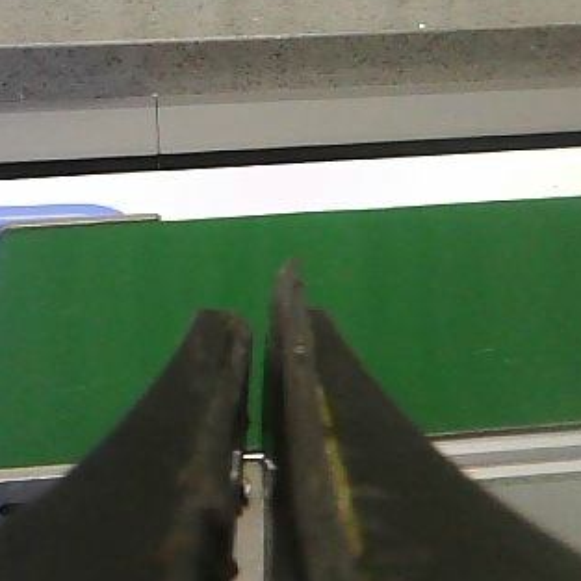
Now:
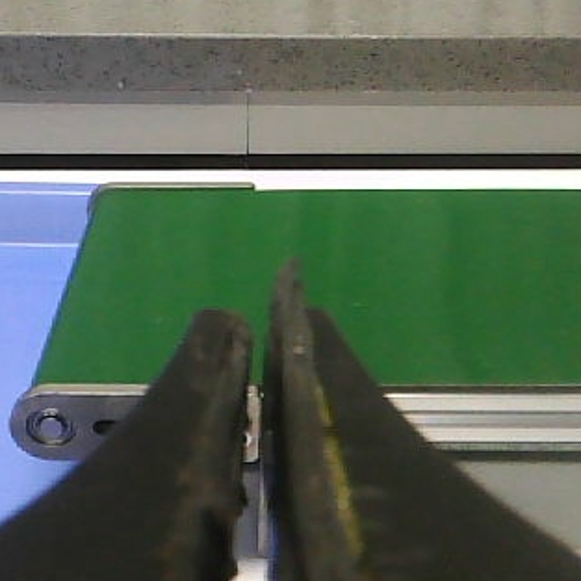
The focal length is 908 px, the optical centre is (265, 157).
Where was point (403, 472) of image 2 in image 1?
on the gripper
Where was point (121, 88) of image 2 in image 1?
[23, 98]
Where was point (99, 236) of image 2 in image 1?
[0, 284]
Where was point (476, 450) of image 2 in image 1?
hidden
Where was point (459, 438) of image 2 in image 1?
hidden
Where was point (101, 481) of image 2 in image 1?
on the gripper
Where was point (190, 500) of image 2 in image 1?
on the gripper
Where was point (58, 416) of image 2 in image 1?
out of view
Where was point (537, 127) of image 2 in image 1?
[442, 115]
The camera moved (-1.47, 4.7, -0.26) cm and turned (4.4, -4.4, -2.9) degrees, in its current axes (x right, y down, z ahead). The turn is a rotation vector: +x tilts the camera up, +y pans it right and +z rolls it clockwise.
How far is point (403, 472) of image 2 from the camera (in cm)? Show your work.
Same point in image 1: it moves with the camera, so can't triangulate
Estimated depth ≈ 7.7 cm
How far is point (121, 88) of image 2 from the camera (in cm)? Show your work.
Same point in image 1: (23, 98)
Lens distortion: small
Without the rotation = (23, 98) rotated by (-4.4, 4.4, 2.9) degrees = (98, 158)
Shift in y = 158 − 88 = 70 px
Pixels from centre = 158 − 157 = 1 px
Depth = (focal length × move down − pixels from centre × move ahead) ÷ shift = (908 × 4.7 − 1 × (-0.26)) ÷ 70 = (4267.6 − (-0.26)) ÷ 70 = 4267.86 ÷ 70 = 61.0 cm
